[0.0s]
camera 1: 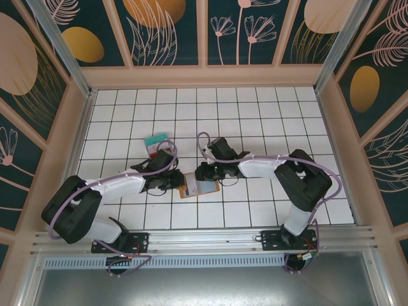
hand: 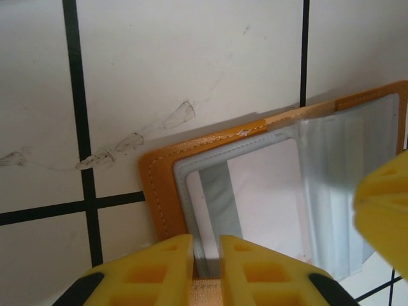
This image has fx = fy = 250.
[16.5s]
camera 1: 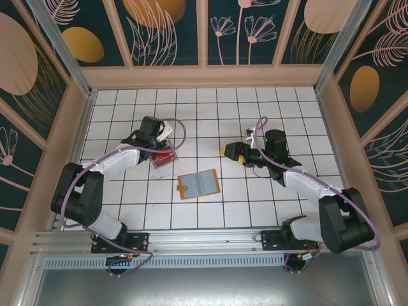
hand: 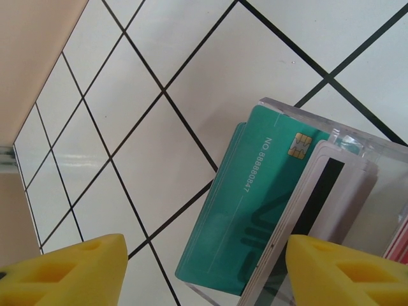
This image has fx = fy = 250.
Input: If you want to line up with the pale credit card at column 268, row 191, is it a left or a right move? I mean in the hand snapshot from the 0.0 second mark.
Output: right
